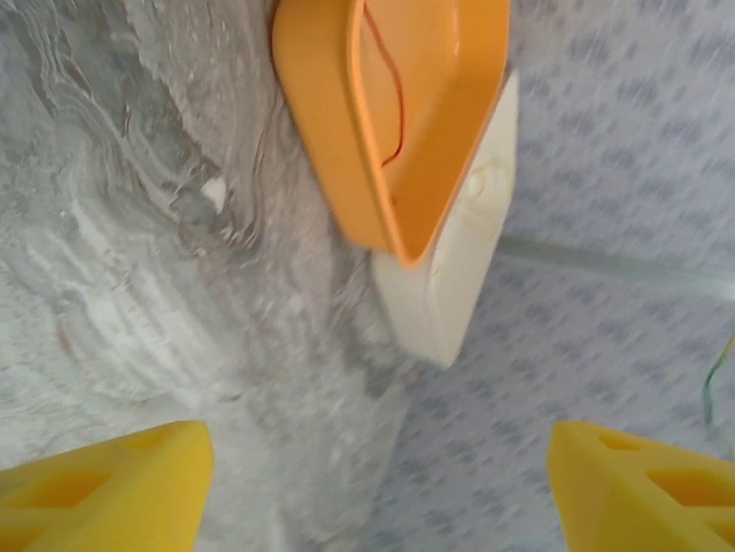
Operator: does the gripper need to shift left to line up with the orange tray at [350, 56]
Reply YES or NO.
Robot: YES.
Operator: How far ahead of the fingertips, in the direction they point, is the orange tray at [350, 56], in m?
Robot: 0.194
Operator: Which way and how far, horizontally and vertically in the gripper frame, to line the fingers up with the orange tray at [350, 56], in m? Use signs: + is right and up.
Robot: [-0.015, 0.074]
